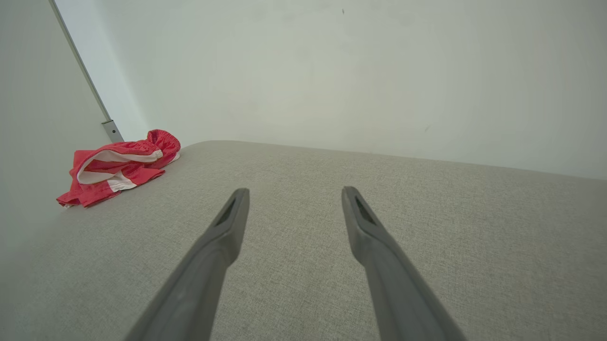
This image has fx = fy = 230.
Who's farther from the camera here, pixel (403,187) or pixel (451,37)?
pixel (451,37)
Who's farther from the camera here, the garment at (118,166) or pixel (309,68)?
pixel (309,68)
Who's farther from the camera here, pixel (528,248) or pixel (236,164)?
pixel (236,164)
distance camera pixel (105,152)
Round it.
15 inches
